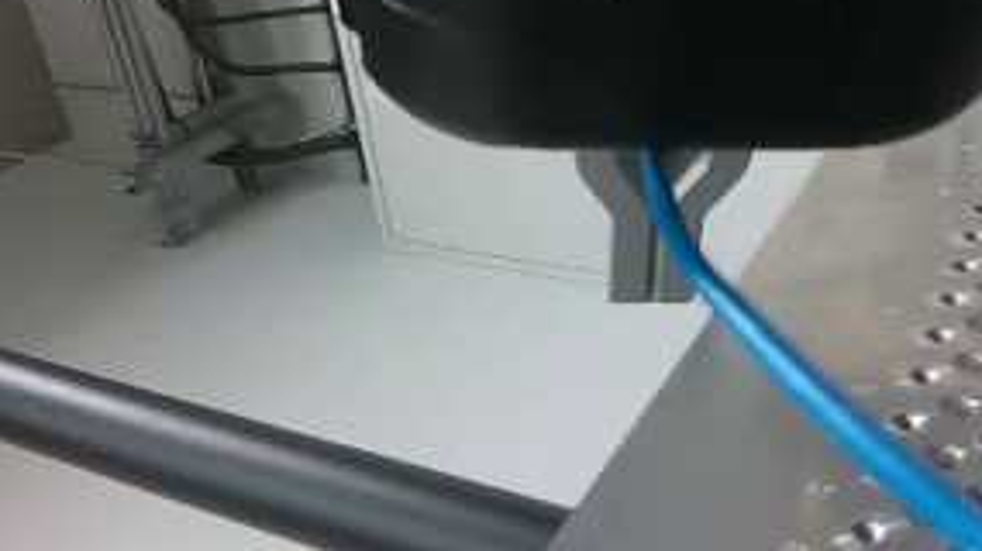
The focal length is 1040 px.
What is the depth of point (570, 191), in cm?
157.7
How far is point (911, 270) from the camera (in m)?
0.318
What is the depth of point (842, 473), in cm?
24.1
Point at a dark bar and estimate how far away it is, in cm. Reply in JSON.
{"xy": [432, 528], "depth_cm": 28.1}
